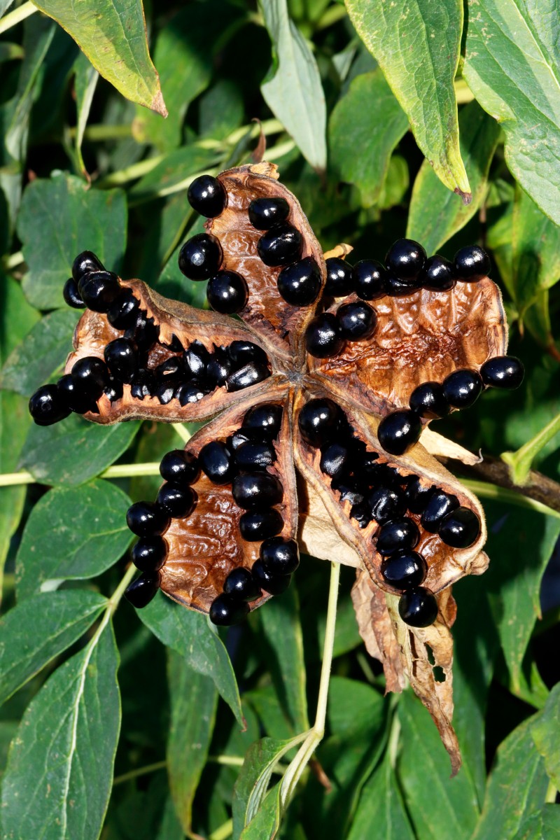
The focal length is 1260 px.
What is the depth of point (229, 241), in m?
0.241
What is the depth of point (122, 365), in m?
0.233
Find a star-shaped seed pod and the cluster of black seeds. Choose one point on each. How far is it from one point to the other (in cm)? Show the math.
Star-shaped seed pod: at (299, 418), depth ≈ 22.8 cm
Cluster of black seeds: at (387, 507), depth ≈ 22.2 cm
Offset in the image plane ≈ 2.2 cm
Depth offset = 22.8 − 22.2 = 0.6 cm
Distance = √(offset in the image plane² + depth offset²) = √(2.2² + 0.6²) = 2.3 cm
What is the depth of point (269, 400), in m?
0.237
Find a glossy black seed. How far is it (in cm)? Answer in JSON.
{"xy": [319, 421], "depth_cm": 22.3}
